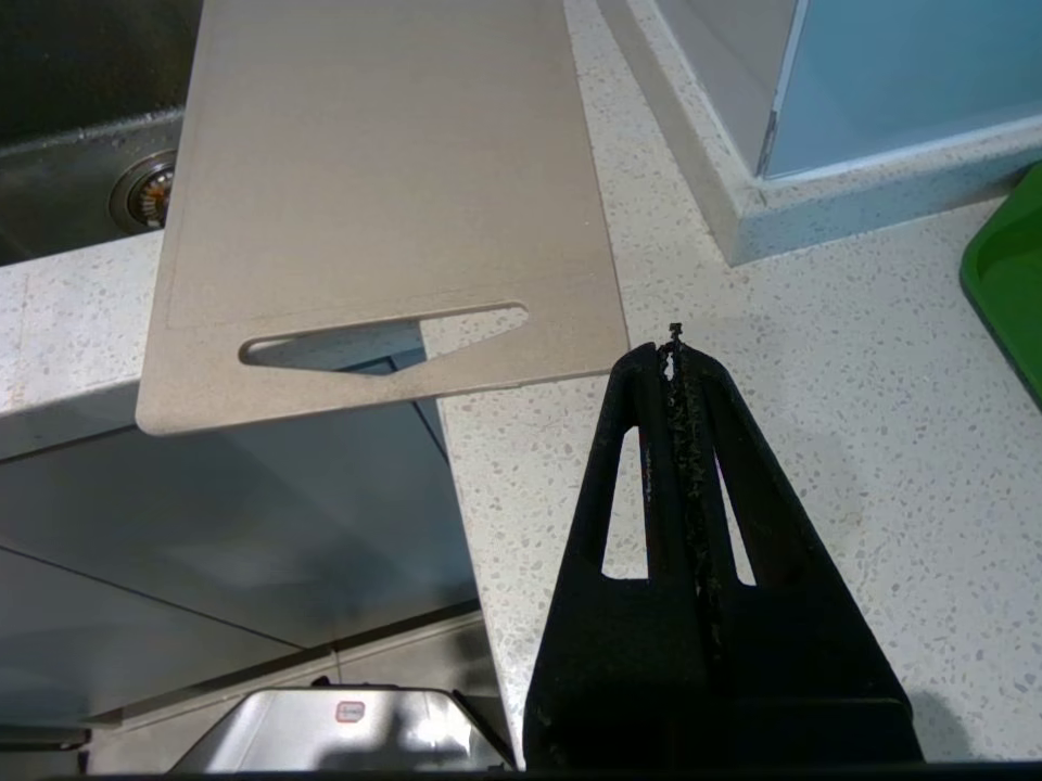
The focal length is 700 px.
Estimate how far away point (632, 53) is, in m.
0.456
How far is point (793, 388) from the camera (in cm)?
37.4
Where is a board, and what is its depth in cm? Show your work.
Pixel: (381, 195)
Endpoints: (168, 220), (594, 161)
Size in the image = √((594 - 168)² + (220 - 161)²) = 430 px
Real size ≈ 26.0 cm
Distance = focal length · real size / size in the image = 700 · 26.0 / 430 = 42.3 cm
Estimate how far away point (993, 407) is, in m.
0.370
